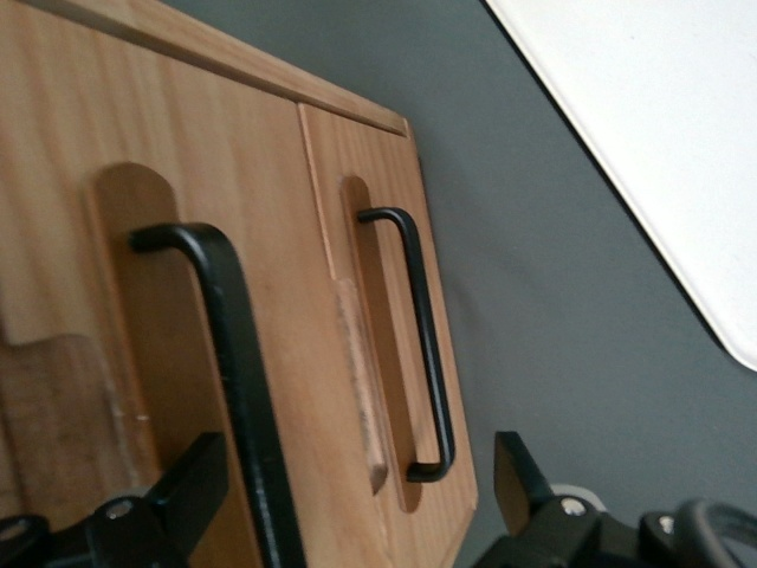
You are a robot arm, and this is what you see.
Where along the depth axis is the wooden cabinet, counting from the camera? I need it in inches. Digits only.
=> 5.4
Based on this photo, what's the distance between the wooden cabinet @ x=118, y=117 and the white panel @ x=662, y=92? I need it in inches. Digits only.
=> 12.6
